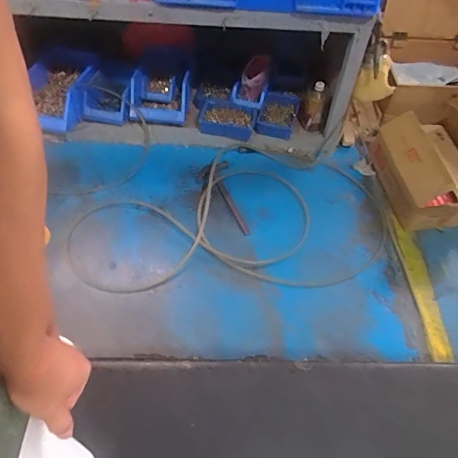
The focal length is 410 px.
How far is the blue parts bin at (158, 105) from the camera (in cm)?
148.4
